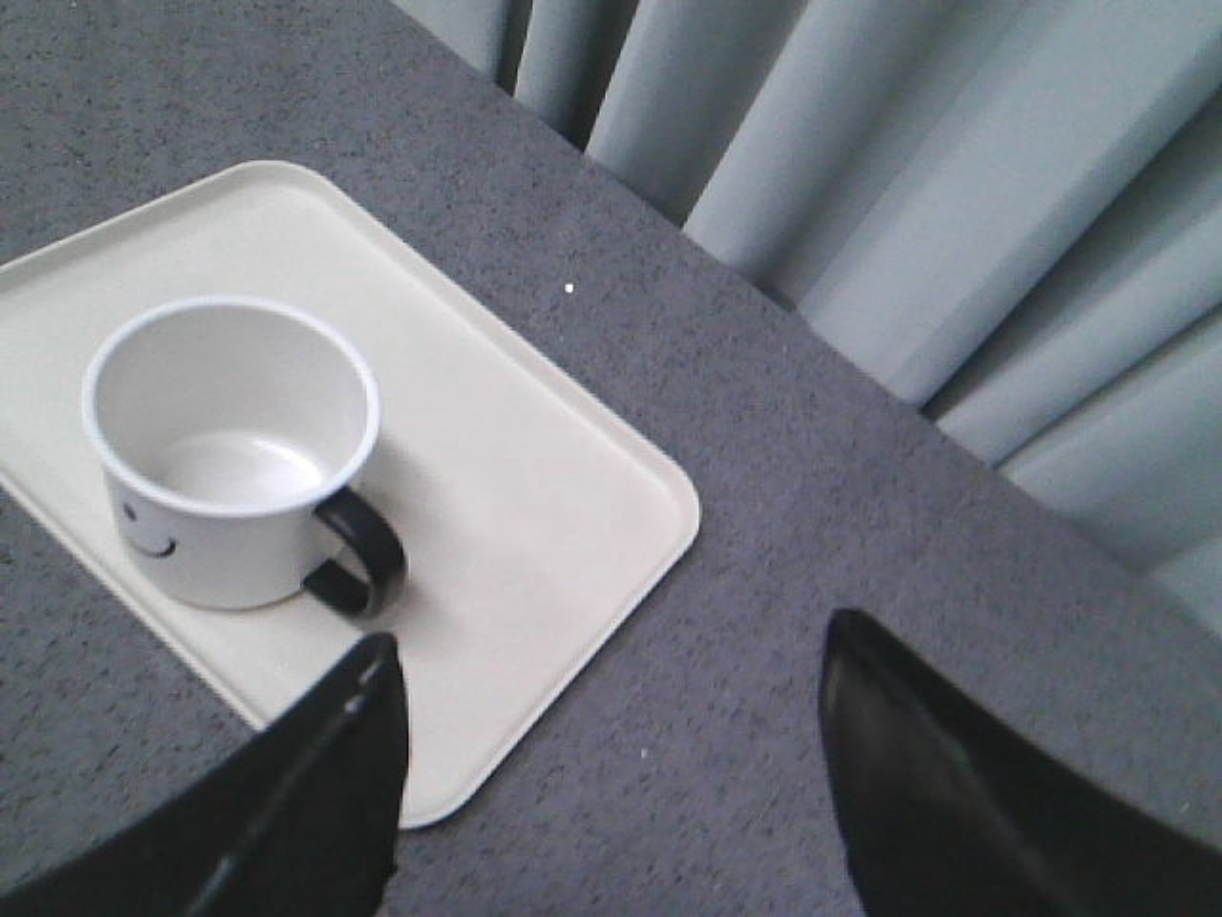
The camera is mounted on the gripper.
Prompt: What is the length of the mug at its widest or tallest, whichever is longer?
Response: 0.118 m

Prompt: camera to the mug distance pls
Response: 0.385 m

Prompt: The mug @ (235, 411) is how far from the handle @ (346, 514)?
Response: 0.098 m

